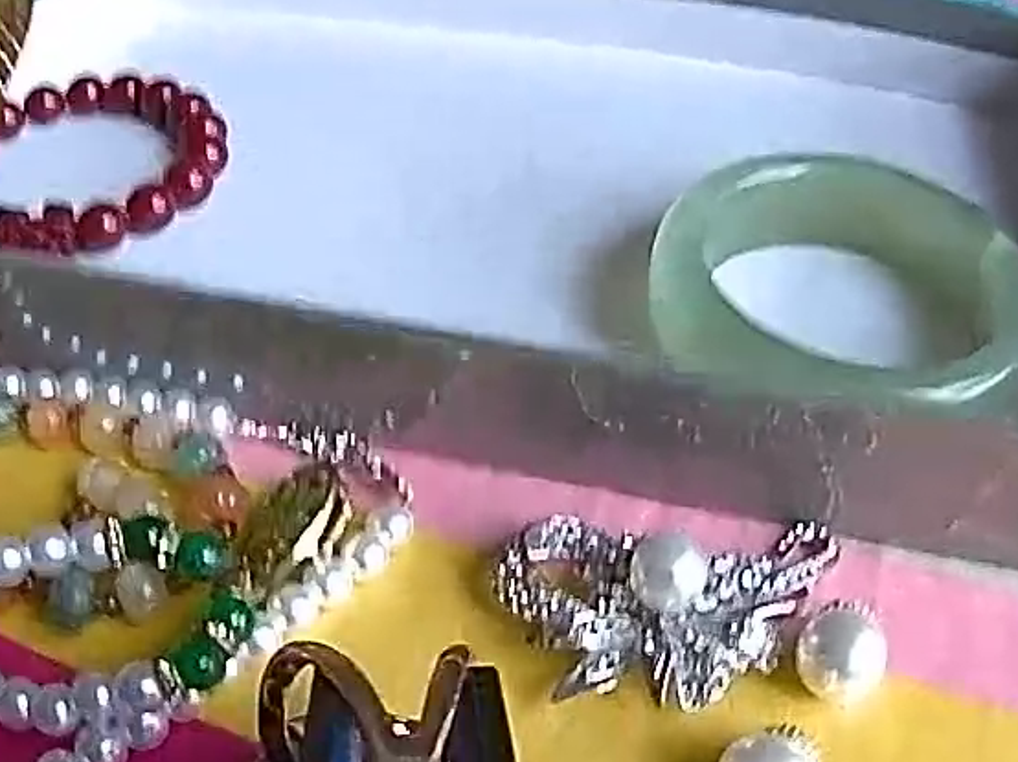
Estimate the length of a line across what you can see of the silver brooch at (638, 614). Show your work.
Real size ~ 4.3 cm
Edge pixels: (507, 611), (793, 618)
Size in pixels = sqrt((793 - 507)**2 + (618 - 611)**2) = 286 px
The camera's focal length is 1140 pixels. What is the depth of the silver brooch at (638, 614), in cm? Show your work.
Distance = focal length * real size / size in pixels = 1140 * 4.3 / 286 = 17.1 cm
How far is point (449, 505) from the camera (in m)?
0.188
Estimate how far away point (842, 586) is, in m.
0.171
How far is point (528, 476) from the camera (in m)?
0.191
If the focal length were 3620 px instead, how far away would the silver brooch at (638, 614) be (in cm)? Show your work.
Distance = focal length * real size / size in pixels = 3620 * 4.3 / 286 = 54.4 cm
